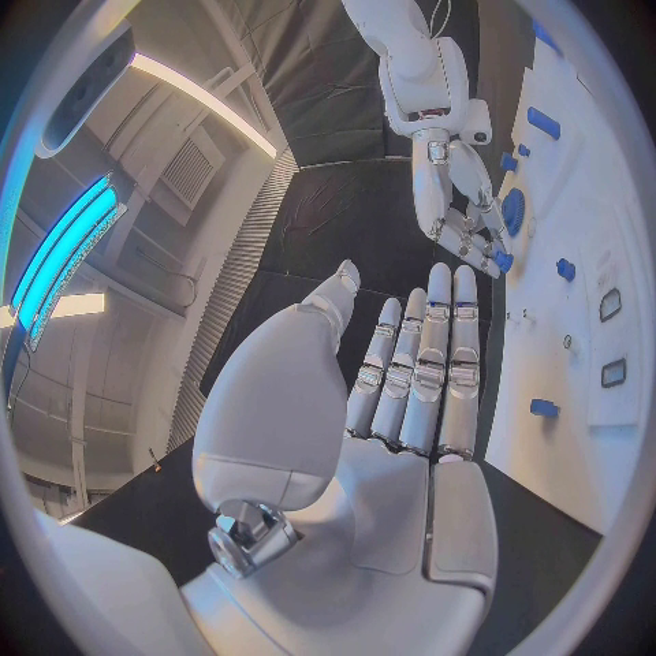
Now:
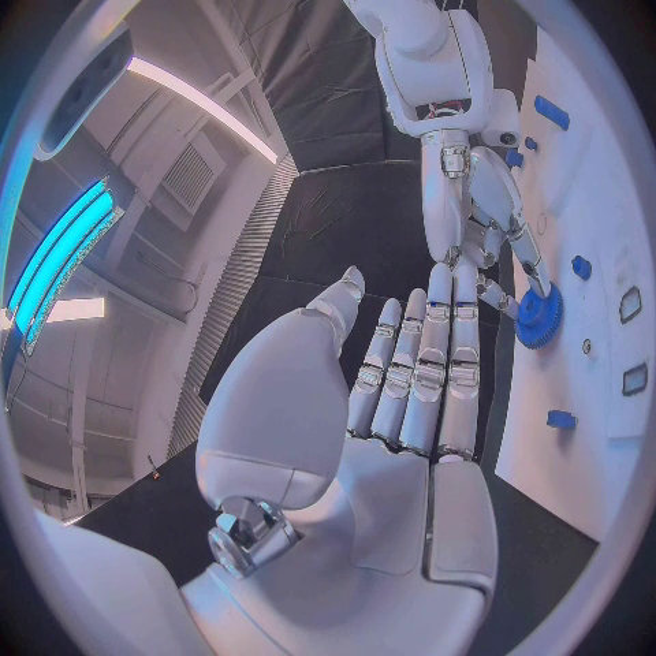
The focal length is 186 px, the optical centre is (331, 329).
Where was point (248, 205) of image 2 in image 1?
[247, 200]
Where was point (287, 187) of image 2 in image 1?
[287, 182]
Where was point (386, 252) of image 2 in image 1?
[384, 248]
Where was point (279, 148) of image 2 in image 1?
[278, 142]
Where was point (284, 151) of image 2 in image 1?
[284, 145]
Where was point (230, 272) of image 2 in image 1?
[229, 267]
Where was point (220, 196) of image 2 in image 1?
[219, 190]
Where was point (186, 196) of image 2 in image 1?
[185, 190]
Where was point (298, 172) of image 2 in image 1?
[298, 167]
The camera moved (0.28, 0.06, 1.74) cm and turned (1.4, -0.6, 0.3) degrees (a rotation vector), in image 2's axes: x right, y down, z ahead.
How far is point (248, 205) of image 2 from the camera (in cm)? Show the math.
Same point in image 1: (247, 200)
Lens distortion: too large to triangulate
Estimated depth ≈ 159.0 cm
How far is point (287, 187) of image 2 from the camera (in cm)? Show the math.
Same point in image 1: (287, 182)
Lens distortion: too large to triangulate
Estimated depth ≈ 134.5 cm
